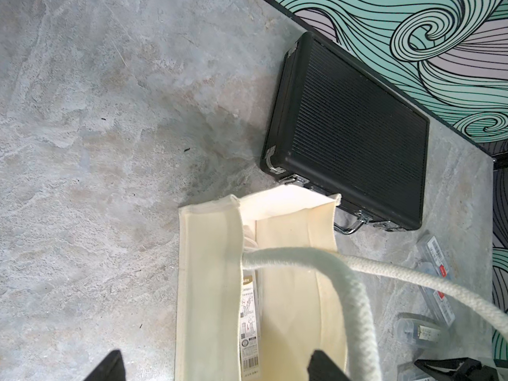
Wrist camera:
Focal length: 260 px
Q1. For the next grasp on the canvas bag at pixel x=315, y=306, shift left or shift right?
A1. right

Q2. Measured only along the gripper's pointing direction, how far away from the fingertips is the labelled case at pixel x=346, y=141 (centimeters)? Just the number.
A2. 34.8

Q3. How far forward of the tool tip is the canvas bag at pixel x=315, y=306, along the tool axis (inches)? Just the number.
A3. 5.8

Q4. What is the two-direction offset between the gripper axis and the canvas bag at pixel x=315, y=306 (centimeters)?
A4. right 10.8; down 12.7

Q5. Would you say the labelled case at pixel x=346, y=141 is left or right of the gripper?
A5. right

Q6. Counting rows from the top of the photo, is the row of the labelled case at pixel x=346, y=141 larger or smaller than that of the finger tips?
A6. smaller

